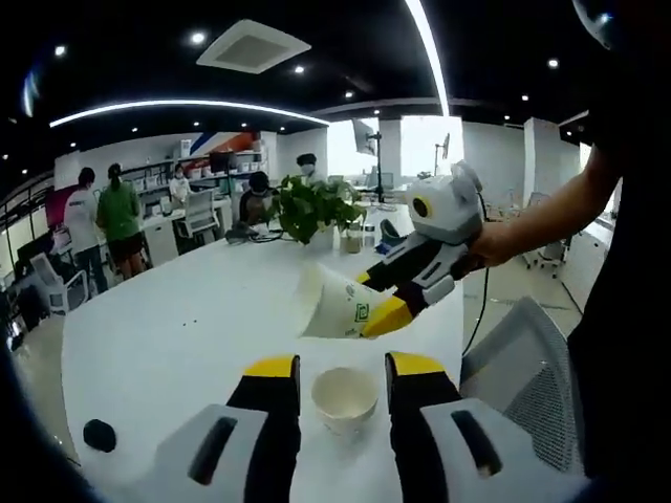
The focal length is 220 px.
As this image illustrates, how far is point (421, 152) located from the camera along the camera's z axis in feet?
16.432

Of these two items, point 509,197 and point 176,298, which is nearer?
point 176,298

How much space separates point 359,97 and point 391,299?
5.687 m

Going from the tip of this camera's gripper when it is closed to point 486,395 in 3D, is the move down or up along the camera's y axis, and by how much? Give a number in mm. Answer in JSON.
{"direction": "down", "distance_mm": 188}

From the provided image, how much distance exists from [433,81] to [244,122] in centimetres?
487.6

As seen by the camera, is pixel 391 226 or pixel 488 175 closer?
pixel 391 226

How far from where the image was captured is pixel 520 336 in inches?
9.71

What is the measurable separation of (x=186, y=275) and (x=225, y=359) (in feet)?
1.741

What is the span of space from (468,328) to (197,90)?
4993 mm

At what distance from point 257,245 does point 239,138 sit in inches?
235.80

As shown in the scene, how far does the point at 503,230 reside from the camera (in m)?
0.214

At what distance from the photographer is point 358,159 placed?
5619 mm

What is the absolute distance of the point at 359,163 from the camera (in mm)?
5628

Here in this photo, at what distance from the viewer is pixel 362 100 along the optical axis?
4.541 m

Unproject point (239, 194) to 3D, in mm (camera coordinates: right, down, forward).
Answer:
(-1031, -577, 2050)

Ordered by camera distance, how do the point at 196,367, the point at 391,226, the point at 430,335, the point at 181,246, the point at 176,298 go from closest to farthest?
1. the point at 196,367
2. the point at 430,335
3. the point at 176,298
4. the point at 391,226
5. the point at 181,246

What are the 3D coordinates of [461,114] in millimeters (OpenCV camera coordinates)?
(3084, -3463, 4232)

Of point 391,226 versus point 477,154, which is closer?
point 391,226

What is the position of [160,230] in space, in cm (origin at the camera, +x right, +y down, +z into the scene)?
(-216.2, -25.1, 201.5)

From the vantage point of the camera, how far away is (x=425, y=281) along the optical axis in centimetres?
19.6

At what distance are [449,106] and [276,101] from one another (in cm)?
414.5

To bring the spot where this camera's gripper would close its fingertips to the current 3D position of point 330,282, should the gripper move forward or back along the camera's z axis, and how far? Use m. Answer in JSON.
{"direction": "forward", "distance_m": 0.061}

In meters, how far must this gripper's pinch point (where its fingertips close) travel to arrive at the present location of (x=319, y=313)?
0.051

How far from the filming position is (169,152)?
143.98 inches

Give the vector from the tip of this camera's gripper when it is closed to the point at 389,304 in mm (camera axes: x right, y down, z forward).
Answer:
(48, -1, 72)

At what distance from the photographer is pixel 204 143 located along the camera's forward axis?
4563 mm

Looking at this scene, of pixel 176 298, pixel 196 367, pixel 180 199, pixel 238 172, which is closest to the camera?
pixel 196 367
